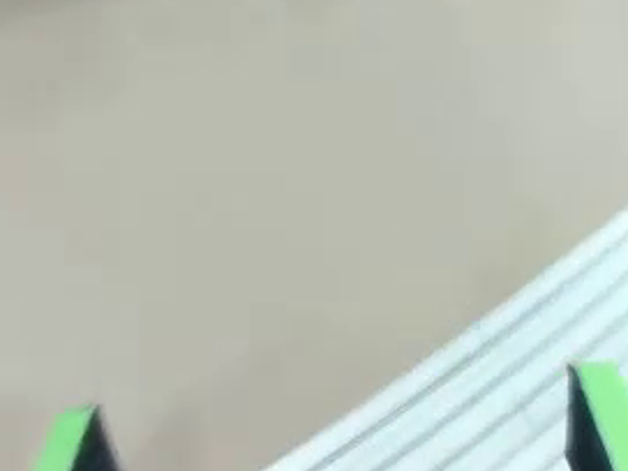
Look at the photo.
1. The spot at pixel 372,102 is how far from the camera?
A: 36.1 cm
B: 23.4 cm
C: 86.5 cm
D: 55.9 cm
D
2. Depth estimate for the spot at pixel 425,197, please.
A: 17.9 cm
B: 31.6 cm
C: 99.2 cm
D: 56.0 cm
D
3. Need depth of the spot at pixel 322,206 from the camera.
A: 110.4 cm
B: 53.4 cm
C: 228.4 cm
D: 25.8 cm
B
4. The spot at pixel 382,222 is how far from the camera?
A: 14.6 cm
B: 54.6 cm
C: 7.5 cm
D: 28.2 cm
B
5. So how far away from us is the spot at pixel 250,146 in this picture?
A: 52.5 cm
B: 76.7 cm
A
